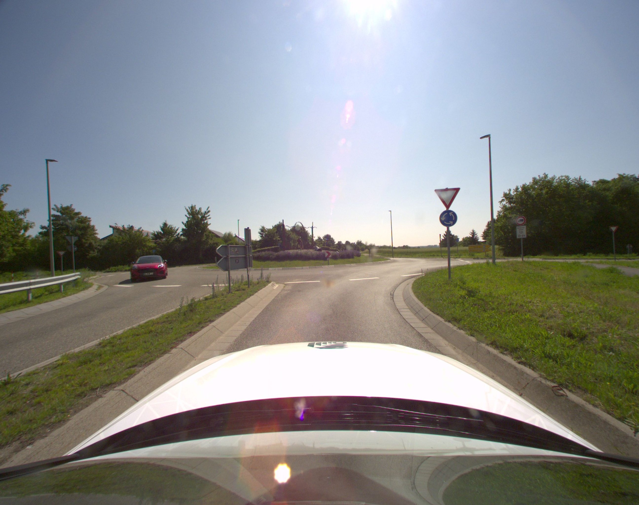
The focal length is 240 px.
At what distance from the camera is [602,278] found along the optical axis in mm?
10573

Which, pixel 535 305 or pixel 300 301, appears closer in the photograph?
pixel 535 305

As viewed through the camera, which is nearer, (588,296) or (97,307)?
(588,296)

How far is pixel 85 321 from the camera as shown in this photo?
229 inches

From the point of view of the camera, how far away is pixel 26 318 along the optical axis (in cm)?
654

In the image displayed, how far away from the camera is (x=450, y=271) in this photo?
11.9m

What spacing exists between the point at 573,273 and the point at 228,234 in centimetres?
5507

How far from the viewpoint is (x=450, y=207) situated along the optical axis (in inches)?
343

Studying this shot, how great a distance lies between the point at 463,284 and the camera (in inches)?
302

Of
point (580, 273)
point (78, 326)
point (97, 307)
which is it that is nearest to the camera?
point (78, 326)

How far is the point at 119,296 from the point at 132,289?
5.80ft

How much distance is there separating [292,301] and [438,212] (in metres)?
6.20

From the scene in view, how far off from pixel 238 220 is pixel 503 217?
156ft

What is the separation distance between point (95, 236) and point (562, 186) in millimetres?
78223

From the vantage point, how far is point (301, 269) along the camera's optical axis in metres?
17.0

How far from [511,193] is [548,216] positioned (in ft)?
21.8

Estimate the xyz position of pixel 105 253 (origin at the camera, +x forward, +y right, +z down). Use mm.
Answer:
(41324, -37808, 457)

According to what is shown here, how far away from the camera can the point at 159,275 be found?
605 inches

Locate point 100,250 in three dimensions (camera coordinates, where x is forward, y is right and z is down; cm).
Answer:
(4207, -3936, -7)

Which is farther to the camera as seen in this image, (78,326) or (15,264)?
(15,264)

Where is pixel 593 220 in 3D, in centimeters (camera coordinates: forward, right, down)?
(3923, 4425, -490)

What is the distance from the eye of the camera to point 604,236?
38.4m

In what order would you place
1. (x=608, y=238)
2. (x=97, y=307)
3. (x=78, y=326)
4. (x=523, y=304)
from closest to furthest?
1. (x=523, y=304)
2. (x=78, y=326)
3. (x=97, y=307)
4. (x=608, y=238)
